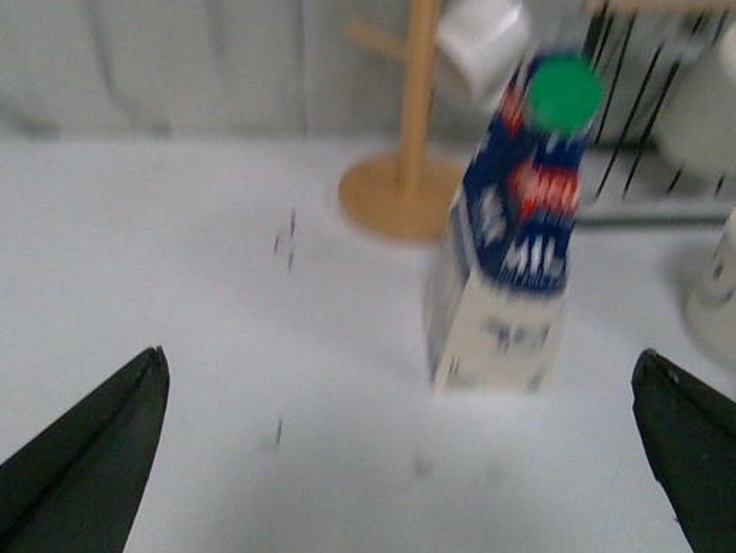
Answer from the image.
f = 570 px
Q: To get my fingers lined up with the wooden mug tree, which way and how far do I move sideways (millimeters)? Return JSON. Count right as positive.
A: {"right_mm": 44}
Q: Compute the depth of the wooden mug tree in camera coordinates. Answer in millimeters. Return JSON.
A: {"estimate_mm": 498}
